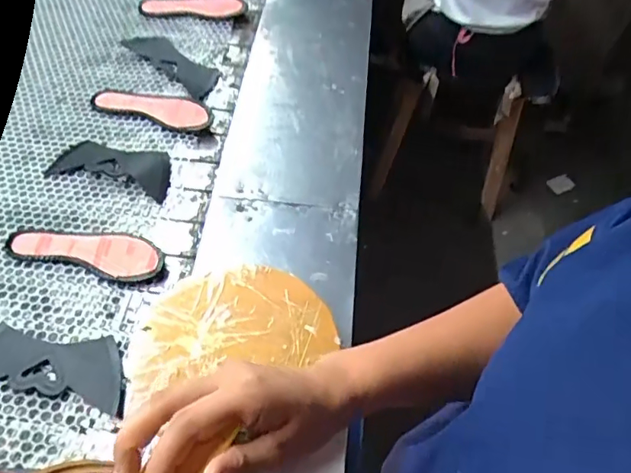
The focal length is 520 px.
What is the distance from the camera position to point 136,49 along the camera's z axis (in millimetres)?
1045

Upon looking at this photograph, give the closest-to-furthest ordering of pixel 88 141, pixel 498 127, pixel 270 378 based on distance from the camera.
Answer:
pixel 270 378 → pixel 88 141 → pixel 498 127

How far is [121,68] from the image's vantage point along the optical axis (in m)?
1.010

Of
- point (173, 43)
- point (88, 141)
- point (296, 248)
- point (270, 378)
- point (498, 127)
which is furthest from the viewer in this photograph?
point (498, 127)

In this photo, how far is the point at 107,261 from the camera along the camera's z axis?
77.2 cm

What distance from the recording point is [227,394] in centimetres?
28.5

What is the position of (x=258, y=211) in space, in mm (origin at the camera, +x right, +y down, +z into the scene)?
(-91, -39, 820)

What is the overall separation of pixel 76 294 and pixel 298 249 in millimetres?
326

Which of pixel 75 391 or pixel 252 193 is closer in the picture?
pixel 75 391

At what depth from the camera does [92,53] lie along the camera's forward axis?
1.025 m

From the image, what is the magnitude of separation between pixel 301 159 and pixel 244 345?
14.43 inches

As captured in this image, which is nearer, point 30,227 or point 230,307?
point 230,307

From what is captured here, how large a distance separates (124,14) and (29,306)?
684 mm

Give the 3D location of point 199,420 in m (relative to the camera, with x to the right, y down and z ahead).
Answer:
(-0.062, 0.098, 0.276)

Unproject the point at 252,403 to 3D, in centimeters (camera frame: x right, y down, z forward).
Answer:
(-3.5, 9.1, 28.3)

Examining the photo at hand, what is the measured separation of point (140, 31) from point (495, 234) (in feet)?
4.138

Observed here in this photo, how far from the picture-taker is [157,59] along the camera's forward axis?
103.1 cm

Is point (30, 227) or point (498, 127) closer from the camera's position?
point (30, 227)

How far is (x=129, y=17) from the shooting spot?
1.106 meters

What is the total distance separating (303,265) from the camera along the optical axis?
76.9 cm

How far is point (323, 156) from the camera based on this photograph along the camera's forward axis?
2.914 ft

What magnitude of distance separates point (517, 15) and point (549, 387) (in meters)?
1.130

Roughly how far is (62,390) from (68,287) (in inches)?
6.06
